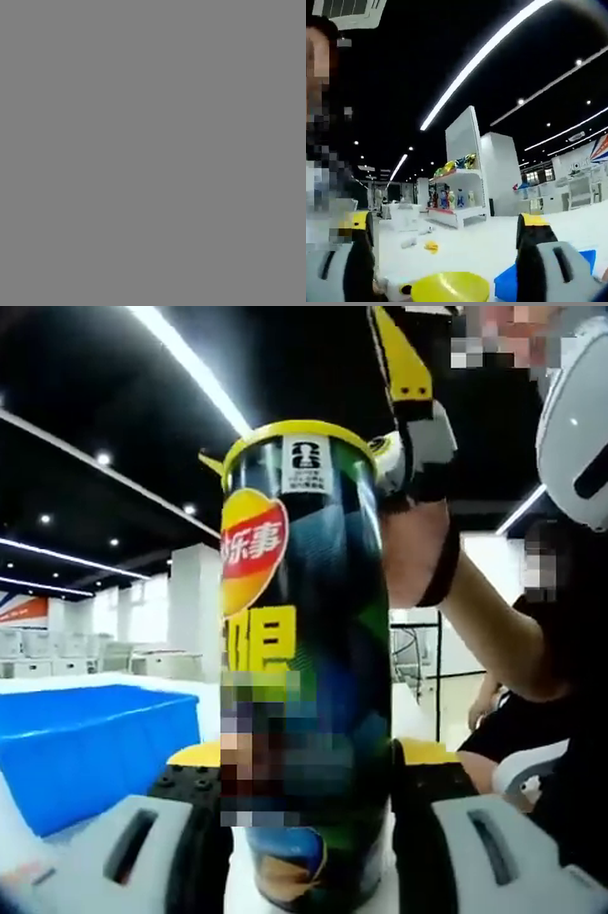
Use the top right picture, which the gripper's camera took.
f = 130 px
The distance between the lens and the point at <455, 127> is 188 cm.
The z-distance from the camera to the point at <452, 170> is 127 cm.
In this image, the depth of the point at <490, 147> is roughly 323 cm.
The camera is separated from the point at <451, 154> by 194 cm.
